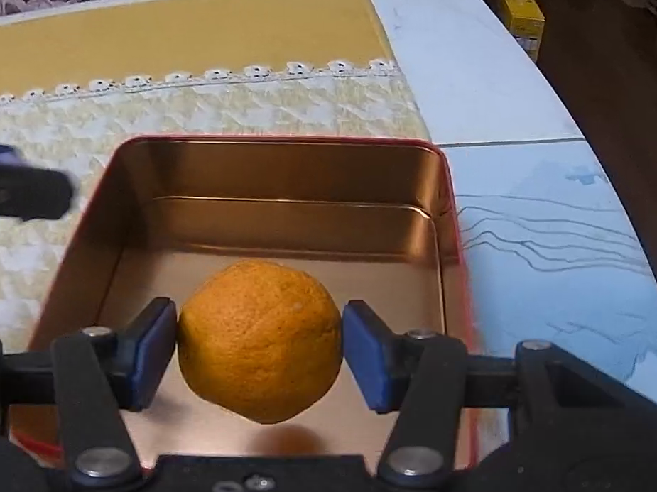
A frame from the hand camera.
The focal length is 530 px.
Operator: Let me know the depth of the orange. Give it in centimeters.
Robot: 12.8 cm
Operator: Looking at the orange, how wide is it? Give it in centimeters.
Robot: 4.5 cm
